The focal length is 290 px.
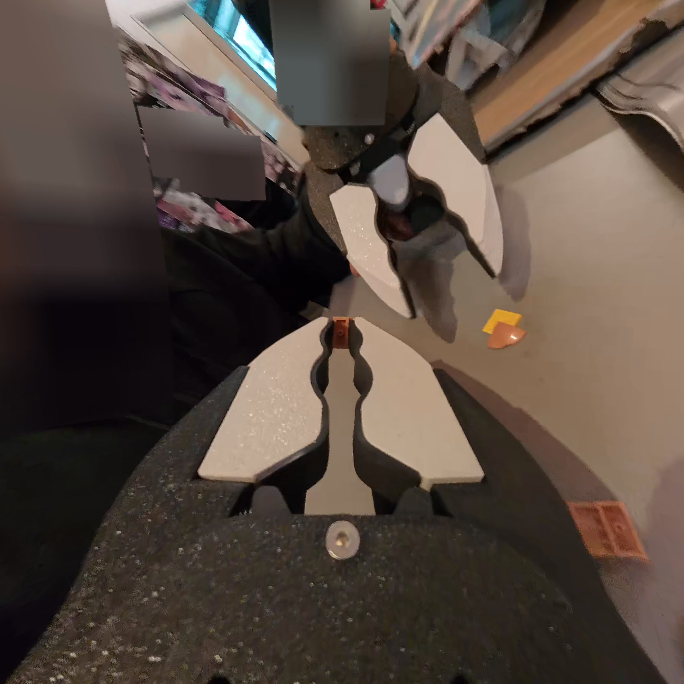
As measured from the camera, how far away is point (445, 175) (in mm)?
153

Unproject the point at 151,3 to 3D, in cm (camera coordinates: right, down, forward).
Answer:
(-172.1, -306.4, 259.4)

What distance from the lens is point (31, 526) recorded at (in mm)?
191

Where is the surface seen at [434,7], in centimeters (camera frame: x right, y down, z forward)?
(12.3, -44.5, 38.2)

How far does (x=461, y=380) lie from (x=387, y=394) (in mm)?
112

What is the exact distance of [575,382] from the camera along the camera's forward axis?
13.0 centimetres

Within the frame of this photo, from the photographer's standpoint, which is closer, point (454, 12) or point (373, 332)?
point (373, 332)

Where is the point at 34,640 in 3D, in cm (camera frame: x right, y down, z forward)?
(-18.9, 18.3, 17.7)

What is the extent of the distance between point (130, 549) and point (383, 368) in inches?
2.88

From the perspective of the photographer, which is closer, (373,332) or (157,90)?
(373,332)

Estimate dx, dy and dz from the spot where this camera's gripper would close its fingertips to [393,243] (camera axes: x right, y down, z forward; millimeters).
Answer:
(61, -106, 192)

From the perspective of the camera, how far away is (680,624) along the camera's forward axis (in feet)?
0.27

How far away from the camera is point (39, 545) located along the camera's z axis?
18.9 cm

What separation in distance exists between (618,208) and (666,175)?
0.066 feet

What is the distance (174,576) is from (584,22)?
0.43 meters

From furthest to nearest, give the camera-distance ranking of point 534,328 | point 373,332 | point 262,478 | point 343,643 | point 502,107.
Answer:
point 502,107
point 534,328
point 373,332
point 262,478
point 343,643

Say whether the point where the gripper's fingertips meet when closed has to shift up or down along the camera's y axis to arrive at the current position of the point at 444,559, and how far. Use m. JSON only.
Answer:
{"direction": "down", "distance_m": 0.046}

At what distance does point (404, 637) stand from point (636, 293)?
0.16m

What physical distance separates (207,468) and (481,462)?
6.3 centimetres

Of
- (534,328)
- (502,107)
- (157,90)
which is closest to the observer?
(534,328)

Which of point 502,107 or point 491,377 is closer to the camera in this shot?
point 491,377

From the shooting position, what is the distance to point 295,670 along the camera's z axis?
0.04m

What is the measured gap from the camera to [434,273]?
0.25 m

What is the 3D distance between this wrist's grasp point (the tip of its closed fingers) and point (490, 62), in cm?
36.1

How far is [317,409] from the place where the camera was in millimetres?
79

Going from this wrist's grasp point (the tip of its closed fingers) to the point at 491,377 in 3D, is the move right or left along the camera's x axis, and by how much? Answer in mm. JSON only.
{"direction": "right", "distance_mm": 85}

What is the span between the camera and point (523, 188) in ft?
0.70
